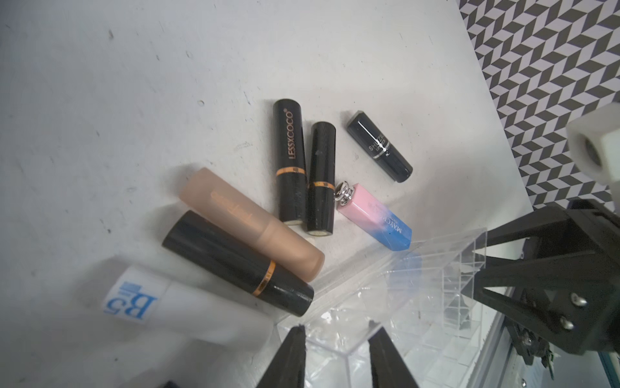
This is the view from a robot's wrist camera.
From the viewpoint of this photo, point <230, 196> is 118 millimetres away.
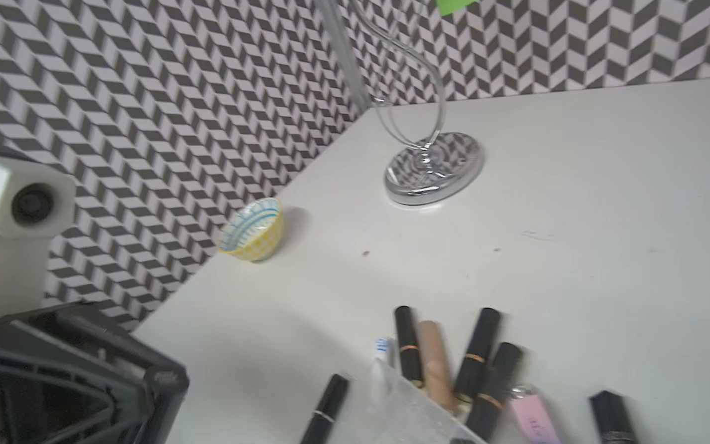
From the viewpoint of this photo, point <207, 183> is 643 millimetres away.
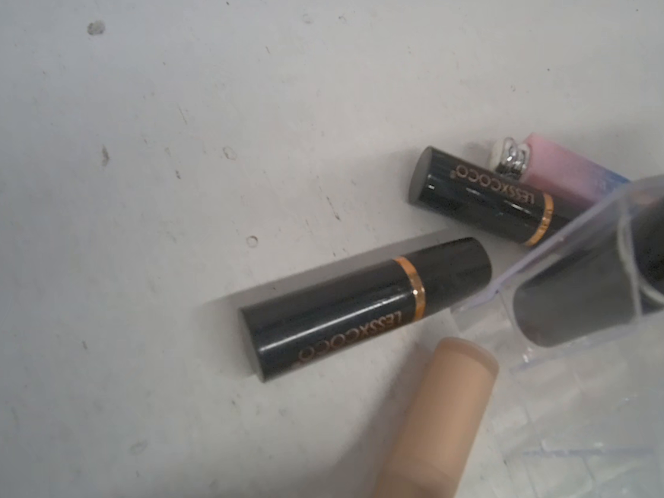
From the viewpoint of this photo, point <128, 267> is 121 millimetres away.
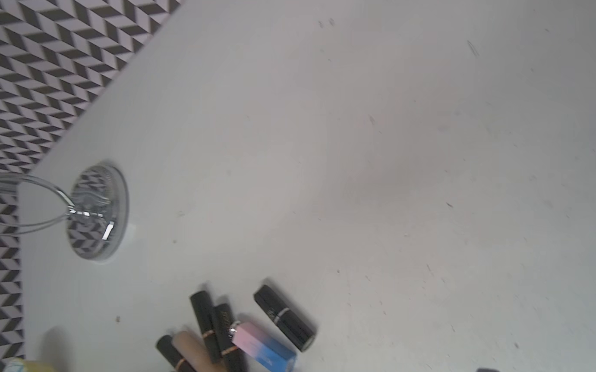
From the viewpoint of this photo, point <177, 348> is 342 millimetres away.
